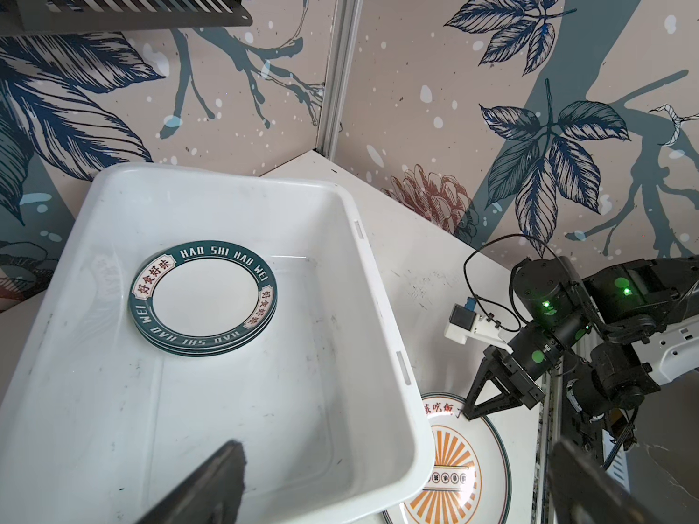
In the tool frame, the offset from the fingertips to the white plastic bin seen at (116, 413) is 0.30 meters left, 0.20 meters down and 0.19 meters forward.
